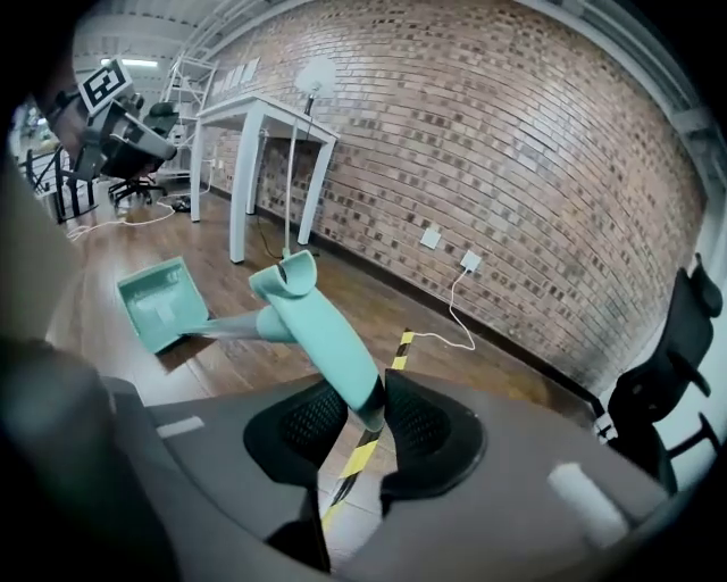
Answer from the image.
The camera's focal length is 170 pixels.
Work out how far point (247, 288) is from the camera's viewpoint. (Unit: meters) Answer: around 0.650 meters
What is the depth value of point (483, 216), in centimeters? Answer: around 75.7 centimeters
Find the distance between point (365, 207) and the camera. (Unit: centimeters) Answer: around 99.1 centimeters
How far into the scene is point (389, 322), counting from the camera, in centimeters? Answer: around 81.4 centimeters
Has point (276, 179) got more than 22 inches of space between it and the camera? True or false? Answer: true
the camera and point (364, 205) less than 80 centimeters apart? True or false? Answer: false
